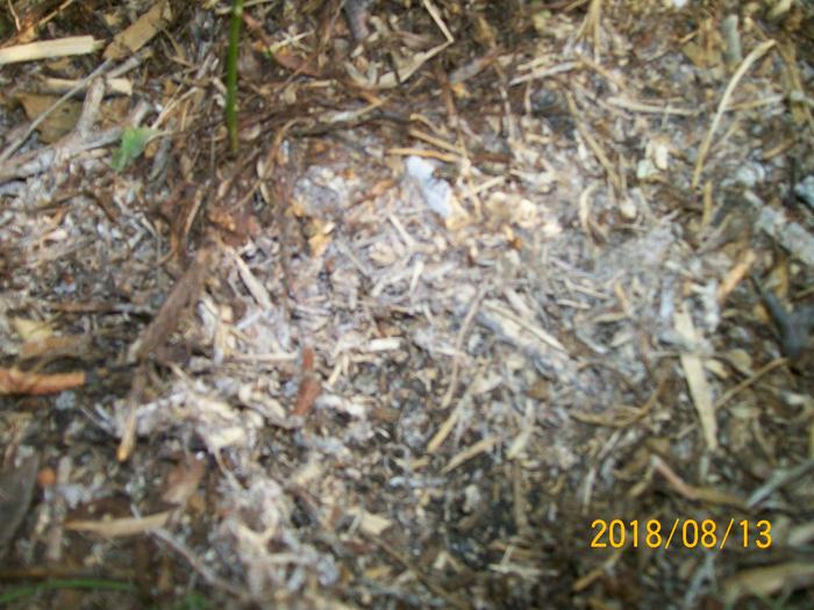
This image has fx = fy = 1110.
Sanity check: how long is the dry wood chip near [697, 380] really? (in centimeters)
~4.4 cm.
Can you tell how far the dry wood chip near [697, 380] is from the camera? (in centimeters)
~34.2 cm.
